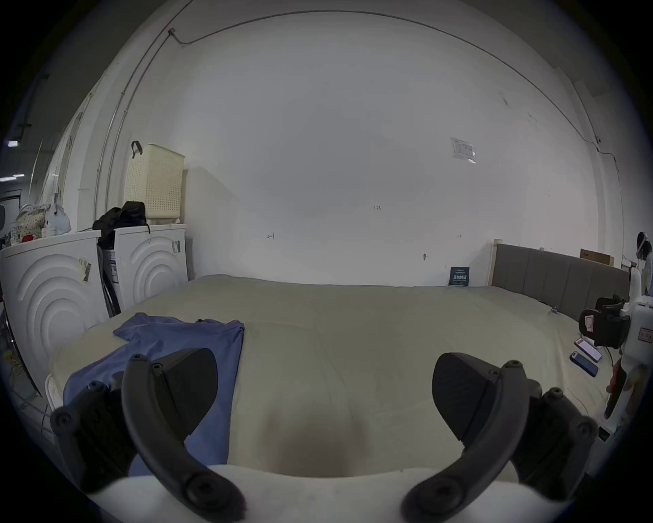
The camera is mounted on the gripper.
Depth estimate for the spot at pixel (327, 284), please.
Approximately 117.2 centimeters.
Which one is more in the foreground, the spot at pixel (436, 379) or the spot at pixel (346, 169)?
The spot at pixel (436, 379).
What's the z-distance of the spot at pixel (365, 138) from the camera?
Approximately 102.3 centimeters.
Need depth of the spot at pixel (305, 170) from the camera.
Approximately 106.7 centimeters.
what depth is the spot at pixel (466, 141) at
Approximately 98.7 centimeters.
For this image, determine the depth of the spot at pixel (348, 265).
Approximately 115.3 centimeters.
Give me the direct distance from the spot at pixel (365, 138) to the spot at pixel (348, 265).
Approximately 80.3 centimeters.
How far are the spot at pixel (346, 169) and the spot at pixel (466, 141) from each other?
Approximately 97.1 centimeters.
